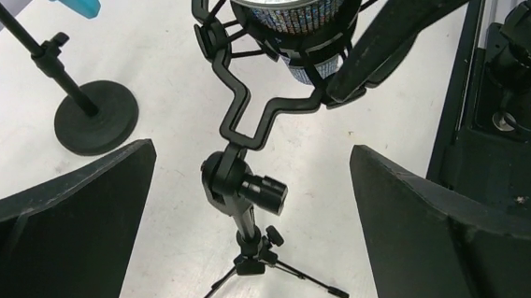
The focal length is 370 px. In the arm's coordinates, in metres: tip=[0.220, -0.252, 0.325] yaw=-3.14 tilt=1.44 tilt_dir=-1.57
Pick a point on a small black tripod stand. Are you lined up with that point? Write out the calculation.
Small black tripod stand: pixel (232, 188)
Going straight down, the gripper lands at: (269, 268)
Gap right in the picture ≈ -0.007 m
Gap up in the picture ≈ -0.014 m (measured parallel to the ground, though from here the point appears above the landing spot)
Picture right, in the arm's axes = (cos(yaw), sin(yaw)) = (cos(-3.14), sin(-3.14)) = (-1.000, -0.002)
Picture up, in the arm's axes = (-sin(yaw), cos(yaw)) = (0.002, -1.000)
Move = gap right · picture right + gap up · picture up = -0.007 · (-1.000, -0.002) + (-0.014) · (0.002, -1.000) = (0.007, 0.014) m
Goal = tip + move = (0.220, -0.252) + (0.007, 0.014) = (0.227, -0.238) m
Distance to move = √(0.007² + 0.014²) = 0.016 m
Lined up (within 0.02 m)? 0.016 < 0.02, so yes
